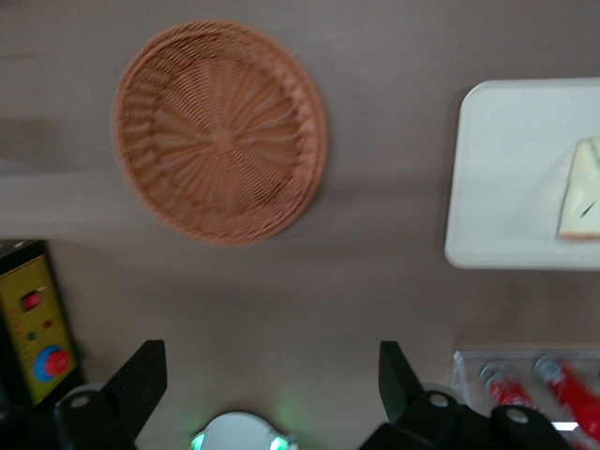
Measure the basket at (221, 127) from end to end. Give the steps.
True span ≈ 29.1 cm
Edge pixels: (220, 21), (220, 244)
Span in pixels = 244 - 21 = 223 px
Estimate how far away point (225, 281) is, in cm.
61.5
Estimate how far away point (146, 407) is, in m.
0.131
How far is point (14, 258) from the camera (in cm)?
55.4
